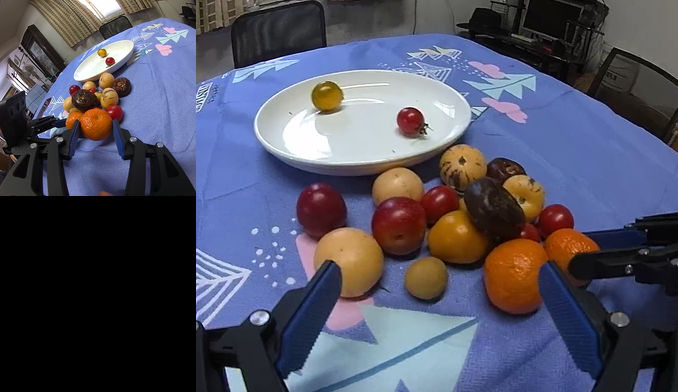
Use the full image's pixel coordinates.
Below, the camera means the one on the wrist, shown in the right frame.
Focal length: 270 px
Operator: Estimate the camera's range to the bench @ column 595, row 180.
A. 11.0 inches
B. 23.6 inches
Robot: A. 11.0 inches
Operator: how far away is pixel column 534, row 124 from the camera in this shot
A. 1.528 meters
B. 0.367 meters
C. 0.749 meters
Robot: B. 0.367 meters
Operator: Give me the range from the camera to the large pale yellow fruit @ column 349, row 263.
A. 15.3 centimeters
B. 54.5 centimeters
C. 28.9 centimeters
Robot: A. 15.3 centimeters
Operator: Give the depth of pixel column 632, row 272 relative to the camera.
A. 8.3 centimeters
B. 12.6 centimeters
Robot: B. 12.6 centimeters
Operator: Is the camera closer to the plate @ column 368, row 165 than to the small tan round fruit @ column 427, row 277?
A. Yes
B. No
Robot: B. No
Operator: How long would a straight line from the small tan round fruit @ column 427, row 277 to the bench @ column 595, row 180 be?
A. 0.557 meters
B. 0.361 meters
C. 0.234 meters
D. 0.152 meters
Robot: C. 0.234 meters
